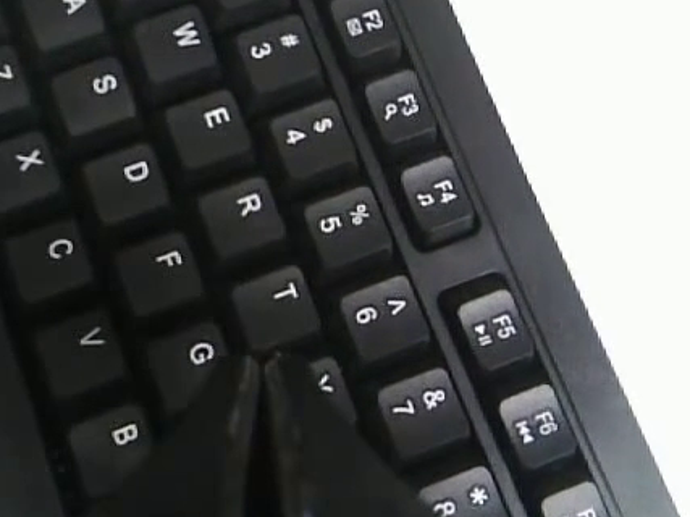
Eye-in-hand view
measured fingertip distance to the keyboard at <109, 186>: 6 cm
